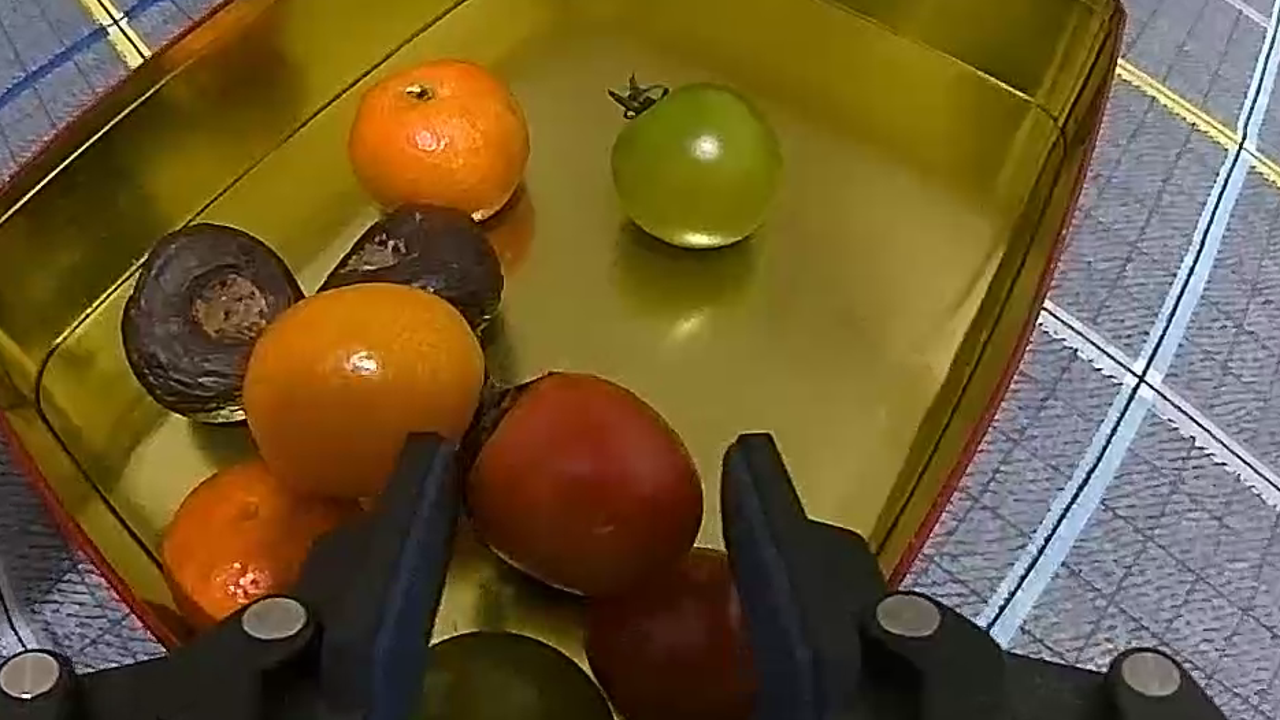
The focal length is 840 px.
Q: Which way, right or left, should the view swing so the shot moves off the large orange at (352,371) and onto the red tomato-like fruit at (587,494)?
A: Right
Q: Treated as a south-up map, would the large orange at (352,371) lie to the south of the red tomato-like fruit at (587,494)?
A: Yes
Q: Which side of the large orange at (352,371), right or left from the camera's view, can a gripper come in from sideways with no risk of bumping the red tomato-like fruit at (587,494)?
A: Left
